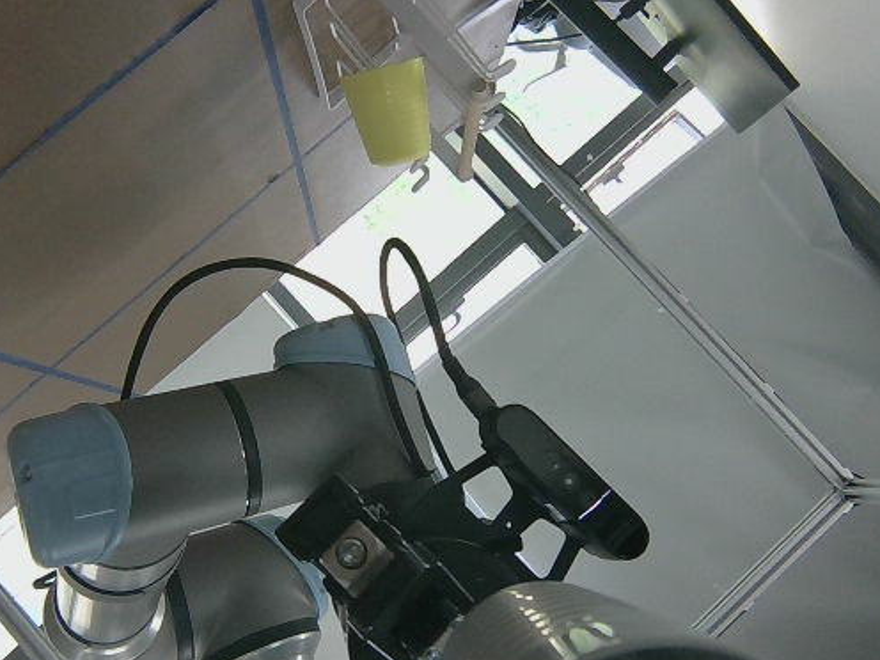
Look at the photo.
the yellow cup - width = 0.063 m
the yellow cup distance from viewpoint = 0.706 m
